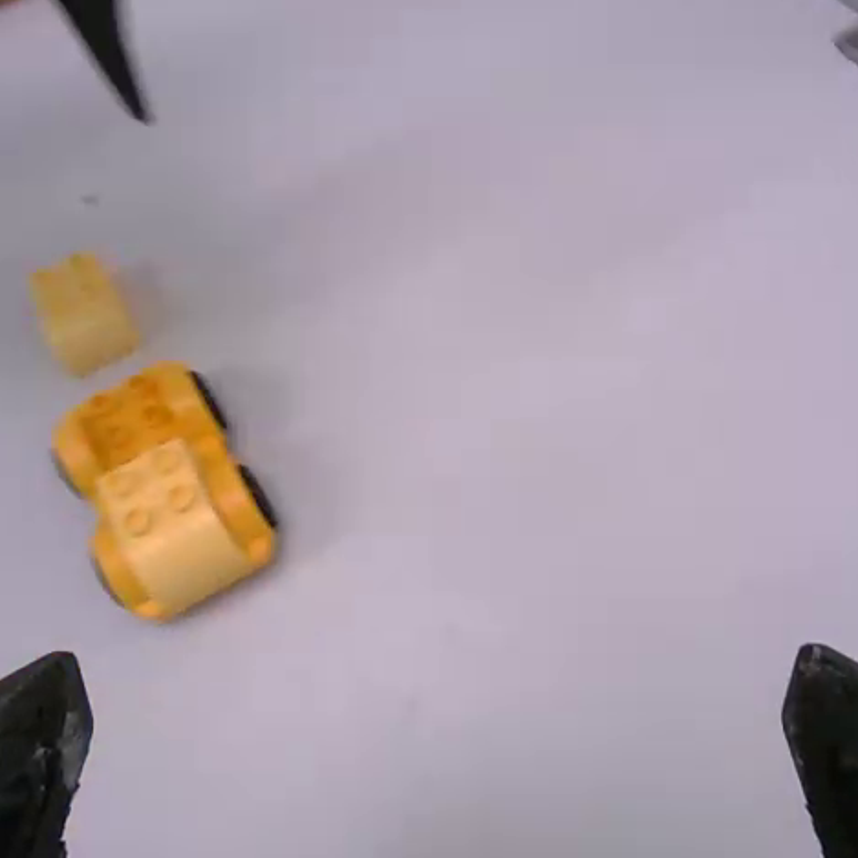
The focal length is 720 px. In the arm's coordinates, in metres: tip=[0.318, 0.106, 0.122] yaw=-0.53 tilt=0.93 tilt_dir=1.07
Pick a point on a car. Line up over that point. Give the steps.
Car: pixel (161, 489)
Going straight down, the gripper lands at: (463, 755)
Error right in the picture ≈ -0.099 m
Error up in the picture ≈ 0.080 m
Picture right, in the arm's axes = (cos(yaw), sin(yaw)) = (cos(-0.53), sin(-0.53)) = (0.863, -0.506)
Picture up, in the arm's axes = (-sin(yaw), cos(yaw)) = (0.506, 0.863)
Move = error right * picture right + error up * picture up = -0.099 * (0.863, -0.506) + 0.080 * (0.506, 0.863) = (-0.045, 0.119) m
Goal = tip + move = (0.318, 0.106) + (-0.045, 0.119) = (0.273, 0.225) m
Distance to move = sqrt((-0.045)^2 + 0.119^2) = 0.127 m
Lined up before moving (within 0.02 m)? 0.127 >= 0.02, so no
